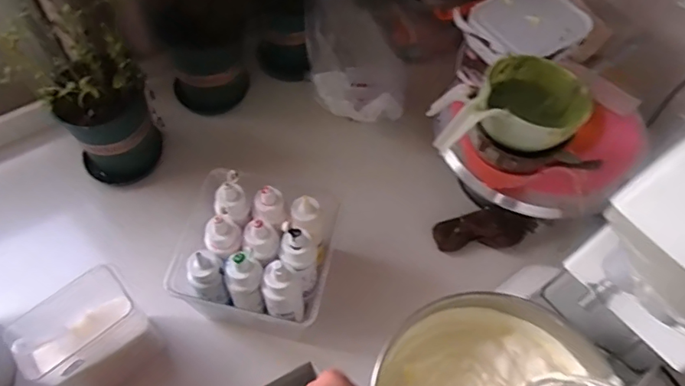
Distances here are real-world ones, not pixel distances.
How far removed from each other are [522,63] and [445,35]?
0.29 meters

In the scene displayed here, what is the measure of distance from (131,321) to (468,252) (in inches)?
20.68

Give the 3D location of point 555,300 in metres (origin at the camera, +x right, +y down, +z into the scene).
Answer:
(0.233, 0.121, 0.593)

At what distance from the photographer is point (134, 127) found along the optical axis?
2.526 ft

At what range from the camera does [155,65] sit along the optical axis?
3.219 feet

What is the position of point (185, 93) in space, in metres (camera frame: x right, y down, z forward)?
(-0.293, -0.185, 0.927)

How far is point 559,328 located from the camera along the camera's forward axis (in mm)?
510

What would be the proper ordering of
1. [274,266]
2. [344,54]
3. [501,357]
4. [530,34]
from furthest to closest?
[344,54]
[530,34]
[274,266]
[501,357]

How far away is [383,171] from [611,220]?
65.7 cm

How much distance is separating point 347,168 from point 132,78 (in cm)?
43.4

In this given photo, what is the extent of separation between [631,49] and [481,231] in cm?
35.9

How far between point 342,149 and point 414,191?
0.16 meters

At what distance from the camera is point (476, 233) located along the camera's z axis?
0.81 m

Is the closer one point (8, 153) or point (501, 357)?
point (501, 357)

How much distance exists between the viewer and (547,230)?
82.1 centimetres

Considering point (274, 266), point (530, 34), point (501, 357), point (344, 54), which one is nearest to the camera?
point (501, 357)

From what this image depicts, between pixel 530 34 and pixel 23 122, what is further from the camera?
pixel 23 122

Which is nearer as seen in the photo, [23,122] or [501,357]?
[501,357]

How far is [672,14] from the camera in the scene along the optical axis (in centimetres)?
79.2

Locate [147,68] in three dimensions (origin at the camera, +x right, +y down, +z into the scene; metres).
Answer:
(-0.389, -0.246, 0.984)

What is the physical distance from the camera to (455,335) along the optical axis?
1.841 feet

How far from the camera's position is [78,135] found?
29.09 inches

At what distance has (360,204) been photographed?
3.183 feet
